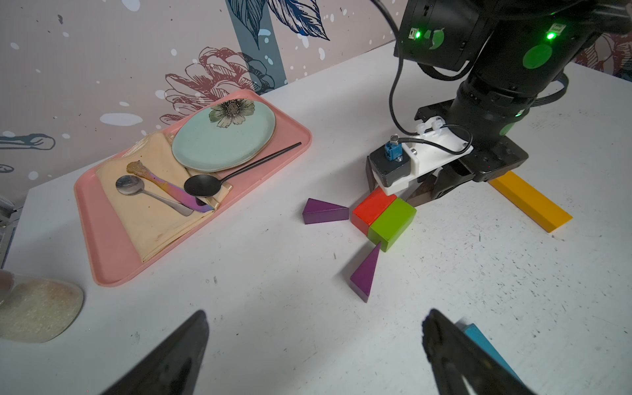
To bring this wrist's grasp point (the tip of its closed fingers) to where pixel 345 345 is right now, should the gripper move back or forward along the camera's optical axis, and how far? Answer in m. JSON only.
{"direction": "forward", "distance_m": 0.141}

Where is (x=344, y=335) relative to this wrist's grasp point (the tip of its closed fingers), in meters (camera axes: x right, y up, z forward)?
(0.032, -0.094, 0.146)

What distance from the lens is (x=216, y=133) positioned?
449mm

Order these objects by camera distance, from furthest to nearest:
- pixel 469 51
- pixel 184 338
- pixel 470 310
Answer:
pixel 470 310 > pixel 469 51 > pixel 184 338

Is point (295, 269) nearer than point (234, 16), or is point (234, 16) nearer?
point (295, 269)

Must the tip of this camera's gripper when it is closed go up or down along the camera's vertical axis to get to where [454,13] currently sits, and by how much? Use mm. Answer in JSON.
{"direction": "up", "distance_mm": 177}

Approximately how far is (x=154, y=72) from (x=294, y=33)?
0.311 m

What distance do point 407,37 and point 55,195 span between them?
2.002ft

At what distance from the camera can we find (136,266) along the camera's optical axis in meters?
0.306

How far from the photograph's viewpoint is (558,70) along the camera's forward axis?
16.7 centimetres

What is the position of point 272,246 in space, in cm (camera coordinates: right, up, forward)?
(-5.8, -7.0, 30.9)

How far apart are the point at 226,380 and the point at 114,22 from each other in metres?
0.529

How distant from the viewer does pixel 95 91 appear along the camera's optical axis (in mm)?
407

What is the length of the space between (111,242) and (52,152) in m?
0.261

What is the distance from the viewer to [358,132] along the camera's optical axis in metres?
0.428

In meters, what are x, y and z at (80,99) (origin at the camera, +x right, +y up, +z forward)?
(-0.424, 0.159, 0.402)

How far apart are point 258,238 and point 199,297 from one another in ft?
0.317

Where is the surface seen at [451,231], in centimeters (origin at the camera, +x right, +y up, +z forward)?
(18.2, -4.8, 29.6)

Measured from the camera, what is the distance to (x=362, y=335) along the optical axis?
0.240 m

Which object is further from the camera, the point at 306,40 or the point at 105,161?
the point at 306,40

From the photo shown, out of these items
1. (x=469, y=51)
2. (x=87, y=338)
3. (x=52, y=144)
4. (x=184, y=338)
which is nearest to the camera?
(x=184, y=338)

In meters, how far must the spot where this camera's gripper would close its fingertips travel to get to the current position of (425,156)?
0.180

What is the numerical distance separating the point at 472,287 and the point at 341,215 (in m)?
0.171

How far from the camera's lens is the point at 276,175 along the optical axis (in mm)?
383

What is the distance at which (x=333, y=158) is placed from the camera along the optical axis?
393 millimetres

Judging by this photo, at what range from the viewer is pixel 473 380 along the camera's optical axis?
0.067m
